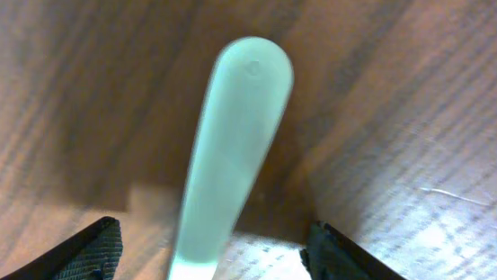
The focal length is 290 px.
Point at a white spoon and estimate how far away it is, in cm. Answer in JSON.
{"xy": [252, 73], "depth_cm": 8.8}
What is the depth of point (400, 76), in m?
0.082
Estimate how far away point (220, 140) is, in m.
0.095
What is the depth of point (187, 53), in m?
0.091
